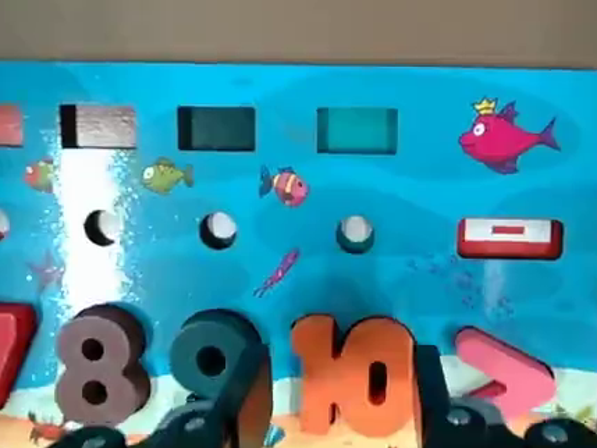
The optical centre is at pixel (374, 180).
Give the printed magenta fish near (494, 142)'s location relative to the fingertip point as (x, y, z) in cm; axes follow the camera with x forward, y left, z up.
1.4, -4.6, 6.7
